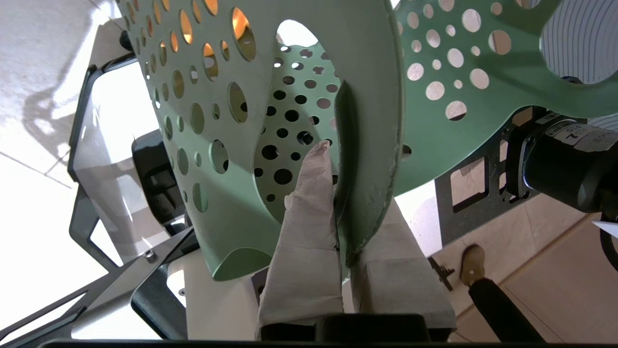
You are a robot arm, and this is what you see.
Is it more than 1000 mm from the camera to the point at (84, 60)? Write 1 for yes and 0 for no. 0
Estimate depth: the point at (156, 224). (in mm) 545 mm.
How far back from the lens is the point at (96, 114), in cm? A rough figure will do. 41 cm.
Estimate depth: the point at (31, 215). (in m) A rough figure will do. 0.71 m.
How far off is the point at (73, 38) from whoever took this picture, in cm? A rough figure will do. 58 cm.
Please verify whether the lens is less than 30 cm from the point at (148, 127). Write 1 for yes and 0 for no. 0
